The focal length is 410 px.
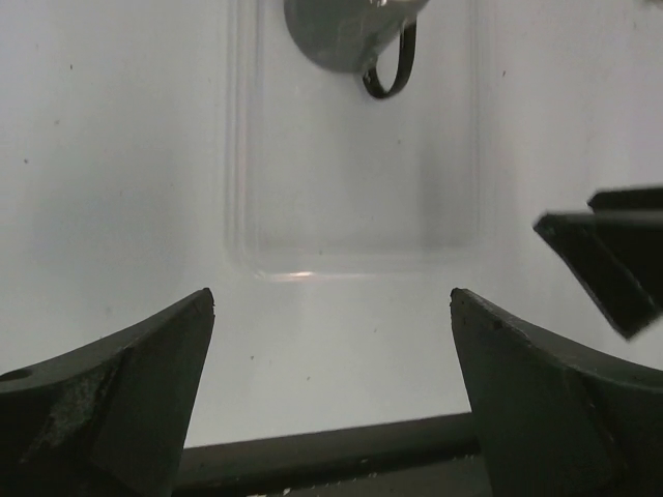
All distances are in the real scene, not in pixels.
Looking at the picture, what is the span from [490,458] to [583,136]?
478 millimetres

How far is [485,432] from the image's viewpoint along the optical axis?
0.380 ft

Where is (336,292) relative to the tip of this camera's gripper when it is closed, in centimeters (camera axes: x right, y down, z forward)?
(0.3, 1.6, 18.5)

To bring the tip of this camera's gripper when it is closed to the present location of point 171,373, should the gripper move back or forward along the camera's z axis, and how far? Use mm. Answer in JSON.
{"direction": "back", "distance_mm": 37}

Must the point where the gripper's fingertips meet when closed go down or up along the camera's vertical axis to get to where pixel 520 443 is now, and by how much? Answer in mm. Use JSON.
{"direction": "down", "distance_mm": 27}

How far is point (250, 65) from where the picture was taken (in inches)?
12.04

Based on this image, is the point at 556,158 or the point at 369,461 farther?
the point at 556,158

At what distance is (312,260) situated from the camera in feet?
1.07

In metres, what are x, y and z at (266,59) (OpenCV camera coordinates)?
(-0.053, -0.149, 0.312)

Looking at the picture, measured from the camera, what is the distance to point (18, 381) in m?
0.07

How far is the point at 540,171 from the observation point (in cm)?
44.0

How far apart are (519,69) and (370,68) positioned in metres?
0.20

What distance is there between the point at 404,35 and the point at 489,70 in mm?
173

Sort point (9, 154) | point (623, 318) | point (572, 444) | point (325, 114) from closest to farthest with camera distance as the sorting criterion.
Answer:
point (572, 444) → point (623, 318) → point (9, 154) → point (325, 114)

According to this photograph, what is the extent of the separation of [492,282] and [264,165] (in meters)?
0.25

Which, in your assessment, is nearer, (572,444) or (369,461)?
(572,444)

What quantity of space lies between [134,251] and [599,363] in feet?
0.88

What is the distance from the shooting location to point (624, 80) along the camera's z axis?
1.664ft

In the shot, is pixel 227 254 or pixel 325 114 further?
pixel 325 114

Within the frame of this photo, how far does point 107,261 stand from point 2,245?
0.06m

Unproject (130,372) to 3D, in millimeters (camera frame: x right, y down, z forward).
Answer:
(-46, 27, 90)

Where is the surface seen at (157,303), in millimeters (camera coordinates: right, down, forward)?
(-122, 36, 277)

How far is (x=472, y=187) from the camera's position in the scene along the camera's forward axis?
398mm

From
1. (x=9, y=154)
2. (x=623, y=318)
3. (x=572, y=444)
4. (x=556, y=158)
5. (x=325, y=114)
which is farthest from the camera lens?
(x=556, y=158)

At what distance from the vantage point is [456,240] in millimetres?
389

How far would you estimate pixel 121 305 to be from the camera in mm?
268

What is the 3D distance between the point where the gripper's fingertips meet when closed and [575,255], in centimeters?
16.0
